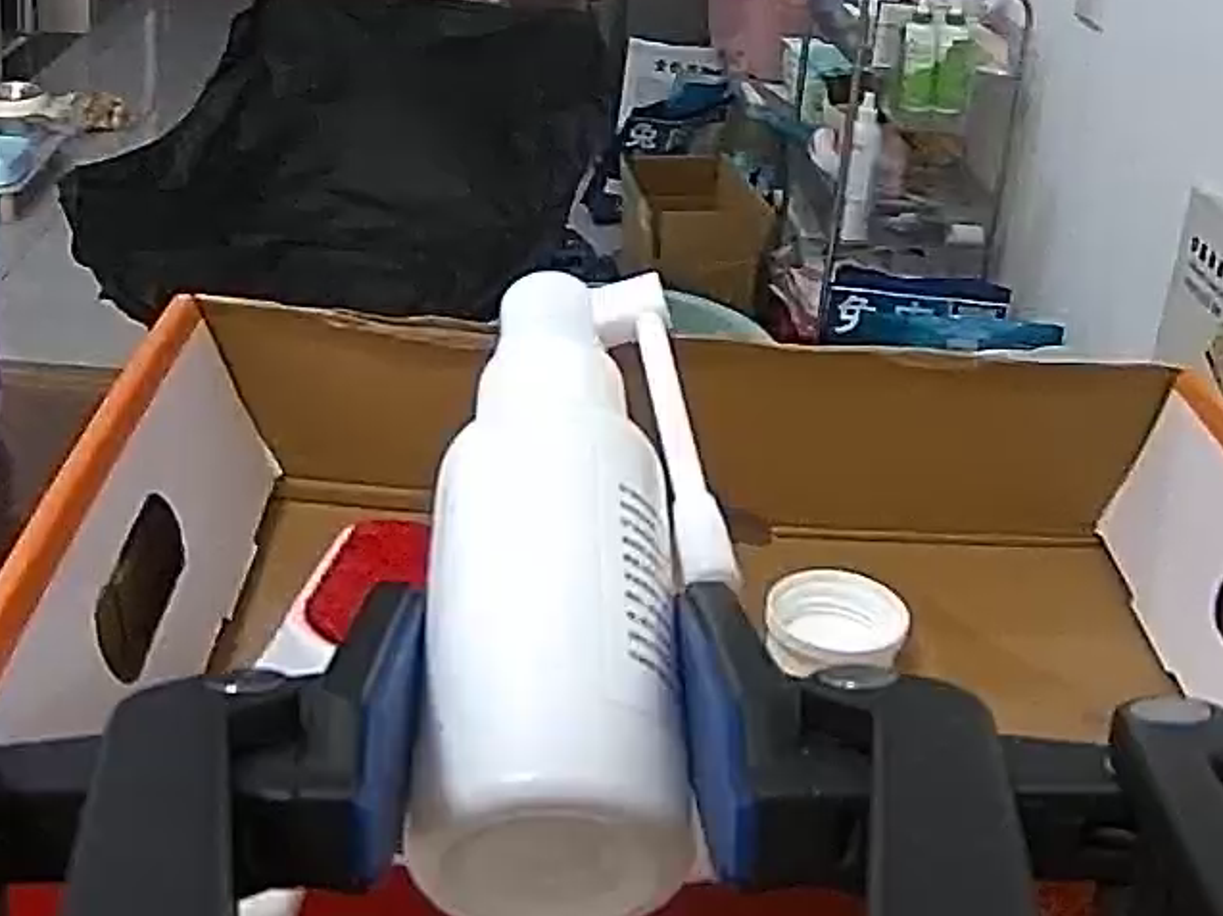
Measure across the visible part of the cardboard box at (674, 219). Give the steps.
Real span ≈ 24.0 cm
Edges: (622, 205), (766, 245)
Span in pixels = √((766 - 622)² + (245 - 205)²) = 149 px
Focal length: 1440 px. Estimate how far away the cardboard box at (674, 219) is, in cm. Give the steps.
Distance from the camera = focal length · real span / span in pixels = 1440 · 24.0 / 149 = 231.9 cm
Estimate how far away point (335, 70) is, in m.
1.699
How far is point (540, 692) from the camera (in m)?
0.128
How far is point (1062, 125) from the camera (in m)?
1.834
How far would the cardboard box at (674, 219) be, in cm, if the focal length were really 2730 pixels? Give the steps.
Distance from the camera = focal length · real span / span in pixels = 2730 · 24.0 / 149 = 439.7 cm
